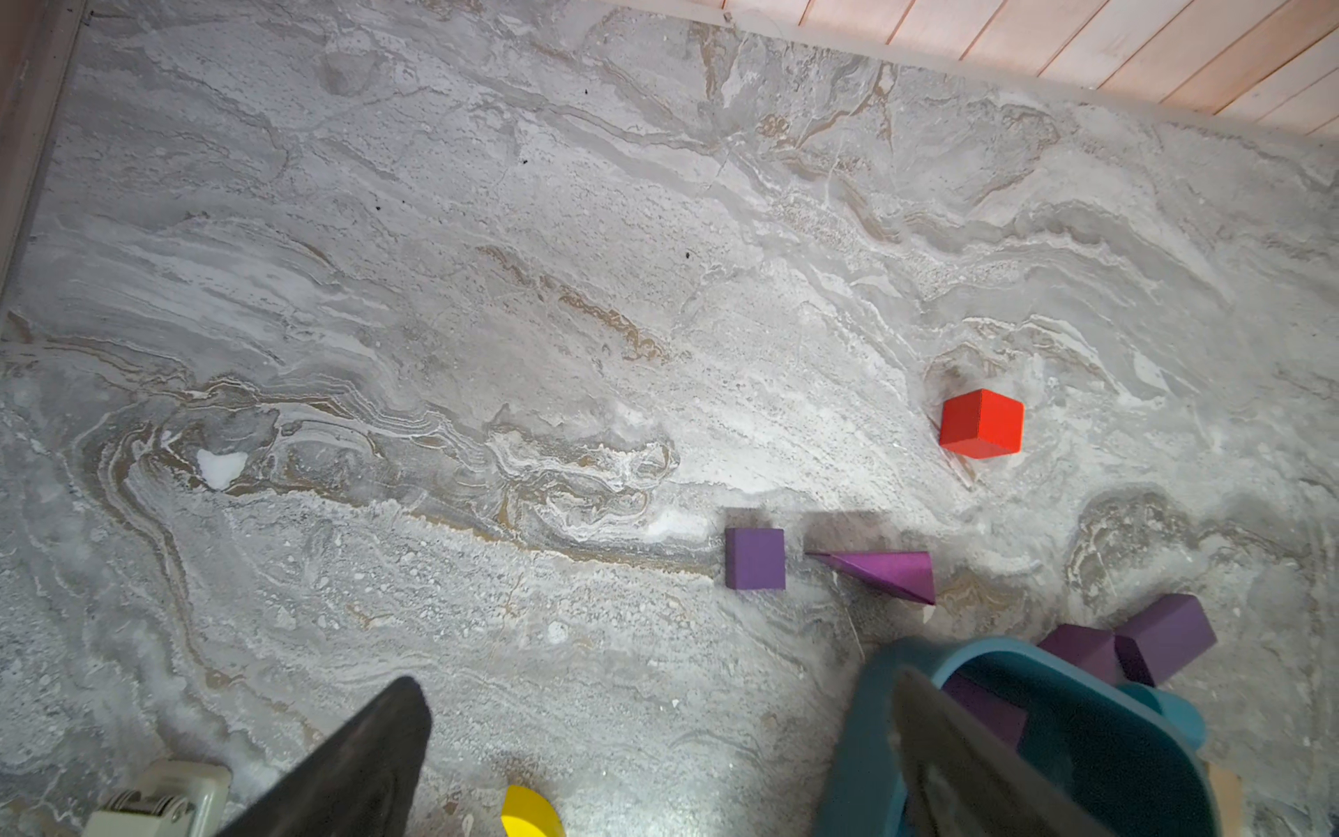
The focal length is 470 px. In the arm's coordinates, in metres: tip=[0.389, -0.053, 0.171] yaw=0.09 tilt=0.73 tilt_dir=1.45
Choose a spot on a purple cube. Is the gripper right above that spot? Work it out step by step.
Purple cube: pixel (755, 547)
Where the gripper would land: (603, 606)
Error right in the picture ≈ 0.078 m
Error up in the picture ≈ 0.027 m
Picture right, in the arm's axes = (cos(yaw), sin(yaw)) = (cos(0.09), sin(0.09)) = (0.996, 0.090)
Picture up, in the arm's axes = (-sin(yaw), cos(yaw)) = (-0.090, 0.996)
Move = error right × picture right + error up × picture up = 0.078 × (0.996, 0.090) + 0.027 × (-0.090, 0.996) = (0.075, 0.034) m
Target = tip + move = (0.389, -0.053) + (0.075, 0.034) = (0.464, -0.019) m
Distance to move = √(0.075² + 0.034²) = 0.082 m
Lined up (within 0.02 m)? 0.082 ≥ 0.02, so no
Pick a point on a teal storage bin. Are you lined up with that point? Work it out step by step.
Teal storage bin: pixel (1109, 751)
Where the gripper would land: (603, 606)
Error right in the picture ≈ 0.262 m
Error up in the picture ≈ -0.070 m
Picture right, in the arm's axes = (cos(yaw), sin(yaw)) = (cos(0.09), sin(0.09)) = (0.996, 0.090)
Picture up, in the arm's axes = (-sin(yaw), cos(yaw)) = (-0.090, 0.996)
Move = error right × picture right + error up × picture up = 0.262 × (0.996, 0.090) + (-0.070) × (-0.090, 0.996) = (0.267, -0.046) m
Target = tip + move = (0.389, -0.053) + (0.267, -0.046) = (0.656, -0.099) m
Distance to move = √(0.267² + (-0.046)²) = 0.271 m
Lined up (within 0.02 m)? 0.271 ≥ 0.02, so no
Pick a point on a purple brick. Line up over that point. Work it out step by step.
Purple brick: pixel (1164, 637)
Where the gripper would land: (603, 606)
Error right in the picture ≈ 0.338 m
Error up in the picture ≈ -0.023 m
Picture right, in the arm's axes = (cos(yaw), sin(yaw)) = (cos(0.09), sin(0.09)) = (0.996, 0.090)
Picture up, in the arm's axes = (-sin(yaw), cos(yaw)) = (-0.090, 0.996)
Move = error right × picture right + error up × picture up = 0.338 × (0.996, 0.090) + (-0.023) × (-0.090, 0.996) = (0.339, 0.008) m
Target = tip + move = (0.389, -0.053) + (0.339, 0.008) = (0.728, -0.045) m
Distance to move = √(0.339² + 0.008²) = 0.339 m
Lined up before the move (within 0.02 m)? 0.339 ≥ 0.02, so no
